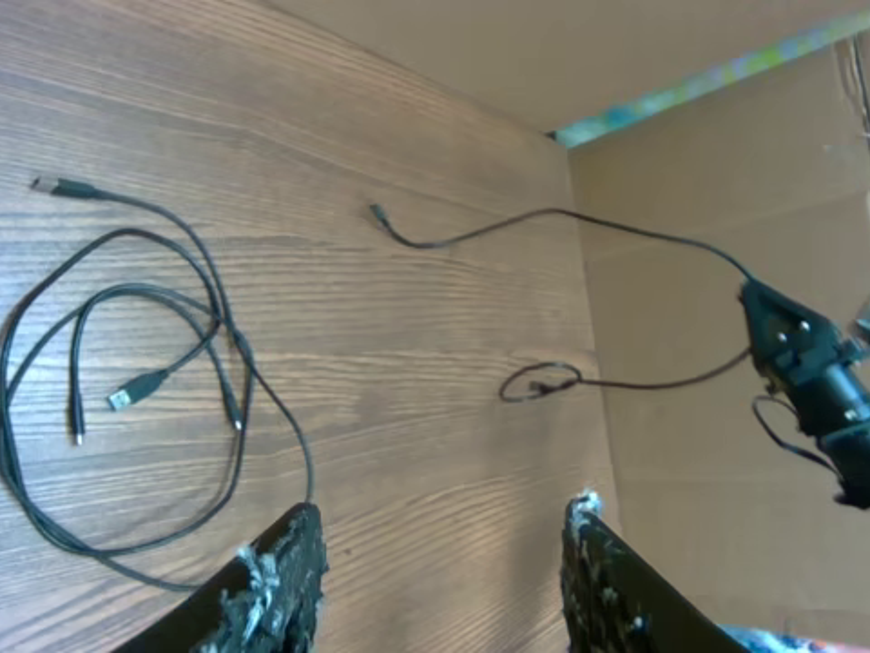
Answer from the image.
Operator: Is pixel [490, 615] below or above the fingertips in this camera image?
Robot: Below.
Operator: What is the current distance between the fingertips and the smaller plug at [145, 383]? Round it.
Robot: Approximately 44 cm.
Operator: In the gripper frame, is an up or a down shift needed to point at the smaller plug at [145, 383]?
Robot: Down.
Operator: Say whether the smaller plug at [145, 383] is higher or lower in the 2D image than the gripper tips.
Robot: Higher.
